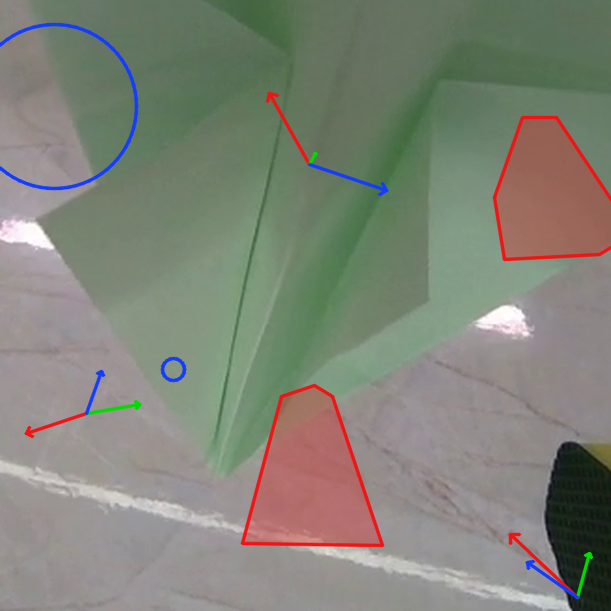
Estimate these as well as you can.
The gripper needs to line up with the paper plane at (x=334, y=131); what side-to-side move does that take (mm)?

13 mm right

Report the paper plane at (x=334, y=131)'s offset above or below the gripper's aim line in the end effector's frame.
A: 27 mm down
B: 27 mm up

B

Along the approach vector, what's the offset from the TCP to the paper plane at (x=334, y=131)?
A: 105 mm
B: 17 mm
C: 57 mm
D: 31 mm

C

